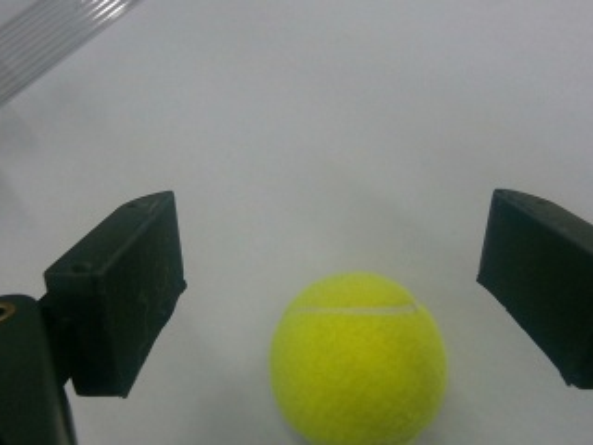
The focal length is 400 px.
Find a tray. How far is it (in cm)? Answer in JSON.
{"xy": [23, 50], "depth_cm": 34.4}
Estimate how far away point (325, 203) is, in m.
0.224
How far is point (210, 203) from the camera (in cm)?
23.7
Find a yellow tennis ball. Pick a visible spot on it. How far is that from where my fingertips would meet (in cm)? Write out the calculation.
Where the fingertips would meet: at (334, 253), depth ≈ 11.2 cm
Yellow tennis ball: at (358, 356), depth ≈ 12.8 cm
Forward = object depth - fingertip depth = 12.8 - 11.2 = 1.6 cm
Right of the fingertips ≈ 0.9 cm
Down from the fingertips ≈ 3.4 cm
Distance = √(forward² + right² + down²) = √(1.6² + 0.9² + 3.4²) = 3.9 cm
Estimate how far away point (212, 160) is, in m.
0.252
